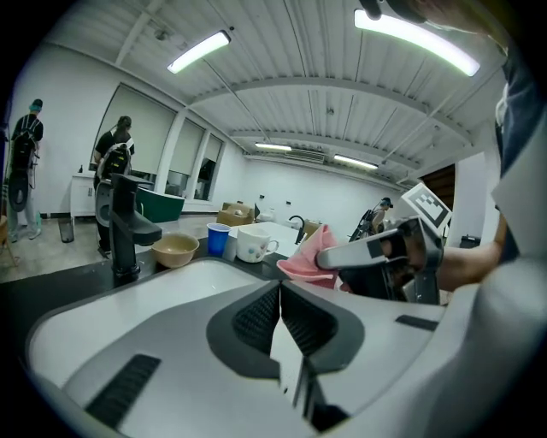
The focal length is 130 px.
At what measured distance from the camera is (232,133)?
3.825 meters

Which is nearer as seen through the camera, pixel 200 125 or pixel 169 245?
pixel 169 245

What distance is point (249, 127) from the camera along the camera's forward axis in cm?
344.1

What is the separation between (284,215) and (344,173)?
2.689 m

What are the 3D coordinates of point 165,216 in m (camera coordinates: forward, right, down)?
(2.348, -2.418, -0.017)

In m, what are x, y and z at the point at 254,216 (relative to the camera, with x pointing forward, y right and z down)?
(3.439, -0.558, -0.021)

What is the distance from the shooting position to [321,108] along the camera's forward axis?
199.0cm

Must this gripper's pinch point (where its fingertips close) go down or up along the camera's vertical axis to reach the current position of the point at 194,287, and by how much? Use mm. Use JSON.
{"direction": "down", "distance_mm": 90}

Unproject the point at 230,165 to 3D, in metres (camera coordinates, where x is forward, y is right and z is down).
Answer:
(4.613, -1.714, -2.002)

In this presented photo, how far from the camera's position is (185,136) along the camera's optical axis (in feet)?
9.238

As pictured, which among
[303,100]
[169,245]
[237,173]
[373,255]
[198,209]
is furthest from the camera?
[237,173]

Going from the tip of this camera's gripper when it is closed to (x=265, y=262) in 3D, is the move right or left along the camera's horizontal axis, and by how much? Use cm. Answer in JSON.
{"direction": "left", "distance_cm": 3.9}

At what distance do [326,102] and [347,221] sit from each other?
12.256ft

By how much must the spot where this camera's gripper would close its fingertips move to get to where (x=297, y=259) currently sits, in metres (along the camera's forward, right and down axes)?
(0.059, 0.022, 0.004)

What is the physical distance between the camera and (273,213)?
506.0 centimetres

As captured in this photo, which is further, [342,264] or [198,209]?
[198,209]

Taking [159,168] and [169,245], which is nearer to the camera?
[169,245]

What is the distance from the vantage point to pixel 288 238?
162.2 cm

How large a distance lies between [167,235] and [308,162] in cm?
469.6

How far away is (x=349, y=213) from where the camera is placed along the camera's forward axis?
166.70 inches

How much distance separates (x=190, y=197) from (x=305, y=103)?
3865 millimetres

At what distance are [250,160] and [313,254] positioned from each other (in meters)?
5.775

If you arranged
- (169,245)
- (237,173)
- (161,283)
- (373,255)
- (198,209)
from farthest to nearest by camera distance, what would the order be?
(237,173), (198,209), (169,245), (161,283), (373,255)

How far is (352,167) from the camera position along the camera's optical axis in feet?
13.246

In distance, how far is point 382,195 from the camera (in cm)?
381.7

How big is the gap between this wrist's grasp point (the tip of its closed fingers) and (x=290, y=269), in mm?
60

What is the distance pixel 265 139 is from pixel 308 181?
6.959 feet
